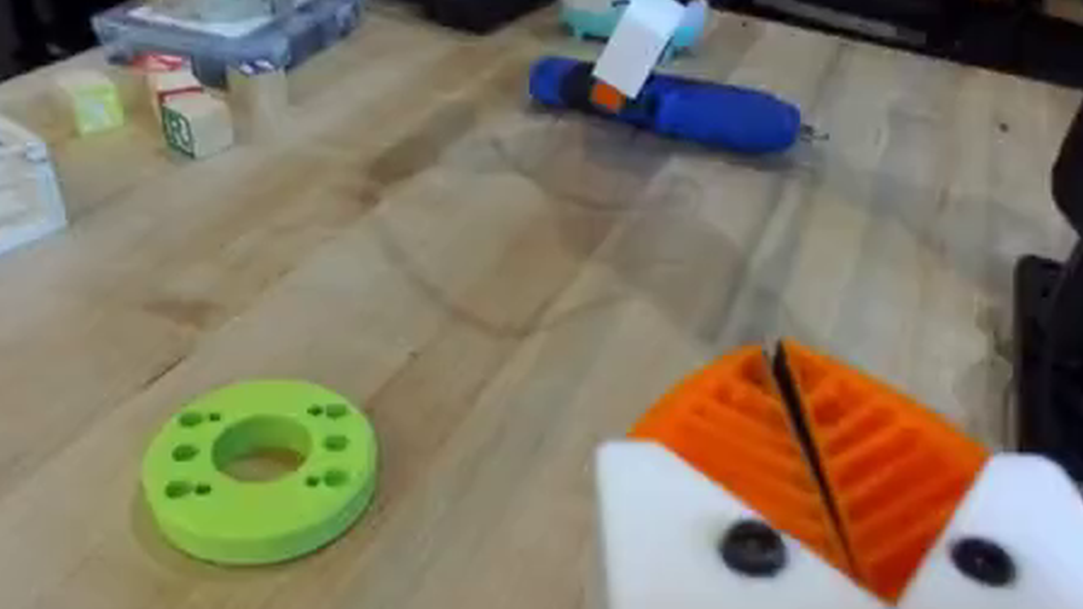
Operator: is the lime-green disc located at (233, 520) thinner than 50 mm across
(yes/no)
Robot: no
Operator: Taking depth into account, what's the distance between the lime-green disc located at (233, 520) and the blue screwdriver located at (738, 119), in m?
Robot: About 0.456 m apart.
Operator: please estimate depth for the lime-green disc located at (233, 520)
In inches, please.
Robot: It's about 12.7 in away.
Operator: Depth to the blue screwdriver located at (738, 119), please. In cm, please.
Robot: Maybe 63.4 cm.
